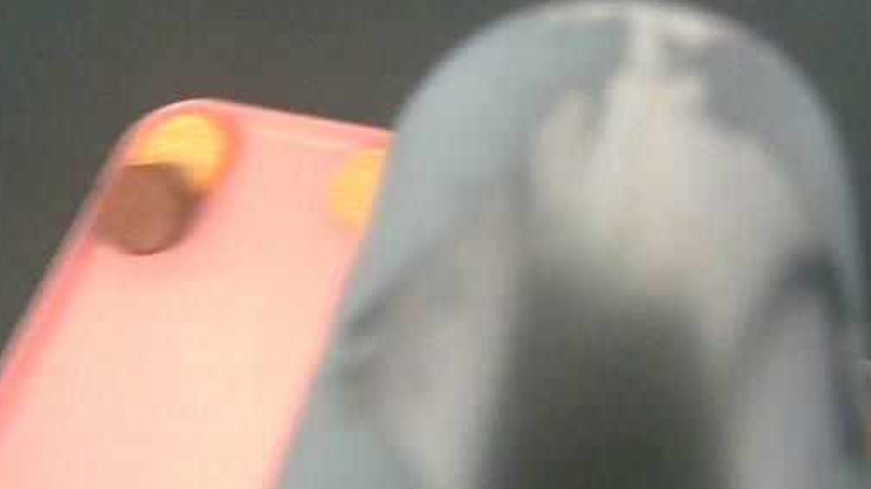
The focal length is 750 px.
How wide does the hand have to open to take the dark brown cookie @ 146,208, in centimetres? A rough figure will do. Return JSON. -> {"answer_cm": 4}
